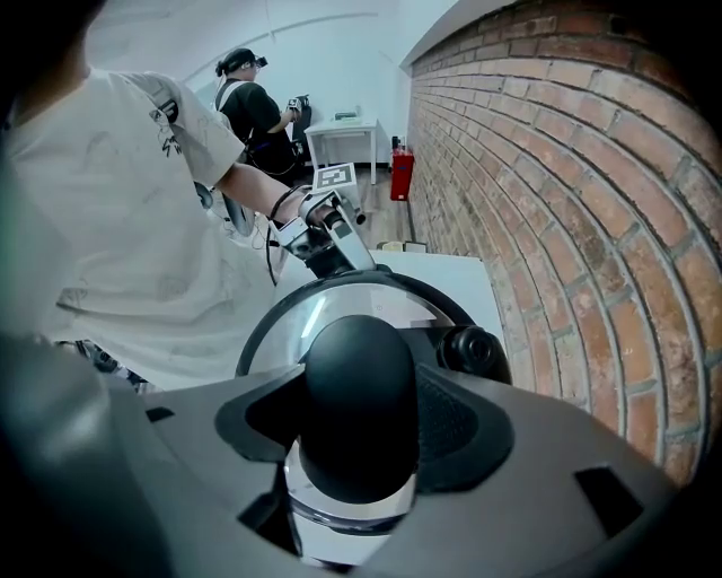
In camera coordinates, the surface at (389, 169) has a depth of 229.8 cm.
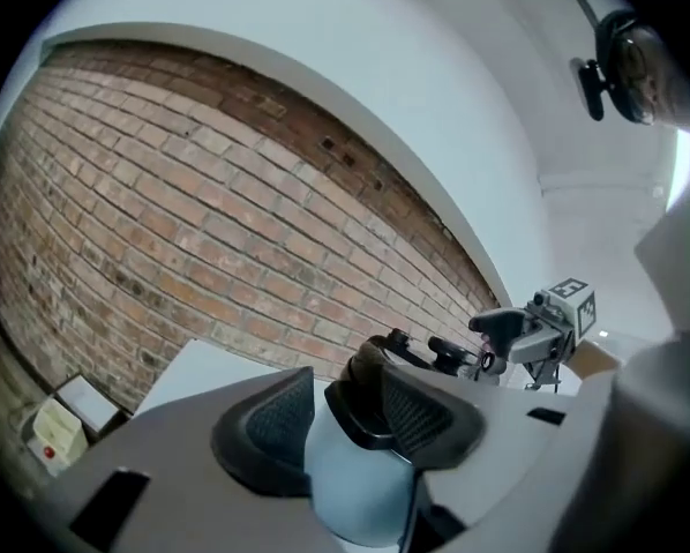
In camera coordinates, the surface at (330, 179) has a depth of 44.3 cm.
